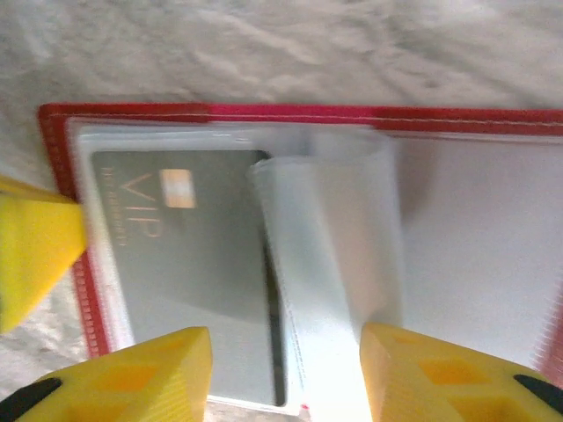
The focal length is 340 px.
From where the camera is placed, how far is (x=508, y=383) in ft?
0.198

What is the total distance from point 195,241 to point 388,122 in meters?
0.064

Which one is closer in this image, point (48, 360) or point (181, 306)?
point (181, 306)

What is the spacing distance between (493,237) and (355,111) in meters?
0.048

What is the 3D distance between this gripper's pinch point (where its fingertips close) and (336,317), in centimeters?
1.5

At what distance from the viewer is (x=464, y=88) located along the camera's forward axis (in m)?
0.078

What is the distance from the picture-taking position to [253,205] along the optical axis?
0.095m

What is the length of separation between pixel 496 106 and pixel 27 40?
13.0 cm

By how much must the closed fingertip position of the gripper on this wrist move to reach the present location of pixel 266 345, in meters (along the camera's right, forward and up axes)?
(-0.006, 0.018, -0.008)

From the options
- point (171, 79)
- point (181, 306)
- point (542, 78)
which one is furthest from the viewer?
point (181, 306)

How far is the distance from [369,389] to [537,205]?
6.1 cm

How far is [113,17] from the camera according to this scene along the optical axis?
92 millimetres

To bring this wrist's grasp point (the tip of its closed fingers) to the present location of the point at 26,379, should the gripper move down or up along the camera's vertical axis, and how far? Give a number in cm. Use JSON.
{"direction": "down", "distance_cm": 4.6}

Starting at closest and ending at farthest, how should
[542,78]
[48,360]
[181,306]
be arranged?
[542,78] < [181,306] < [48,360]

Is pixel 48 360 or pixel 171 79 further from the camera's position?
pixel 48 360

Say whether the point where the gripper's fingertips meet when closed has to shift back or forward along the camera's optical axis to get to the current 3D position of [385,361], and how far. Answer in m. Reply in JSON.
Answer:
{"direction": "back", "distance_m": 0.019}

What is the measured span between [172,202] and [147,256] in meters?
0.023

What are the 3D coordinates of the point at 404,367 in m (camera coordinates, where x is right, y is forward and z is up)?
(0.024, 0.067, -0.031)

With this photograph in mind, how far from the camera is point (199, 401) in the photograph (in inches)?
3.26

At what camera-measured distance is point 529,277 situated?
3.52 inches

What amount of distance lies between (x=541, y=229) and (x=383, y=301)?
0.043 meters

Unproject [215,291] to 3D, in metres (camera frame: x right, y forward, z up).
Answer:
(-0.021, 0.109, -0.025)

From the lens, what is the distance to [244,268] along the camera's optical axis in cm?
10.3

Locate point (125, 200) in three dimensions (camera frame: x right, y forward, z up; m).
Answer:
(-0.049, 0.106, 0.003)

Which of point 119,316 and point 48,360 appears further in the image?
point 48,360

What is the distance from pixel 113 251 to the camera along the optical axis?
0.116 m

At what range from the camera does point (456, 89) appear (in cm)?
7.9
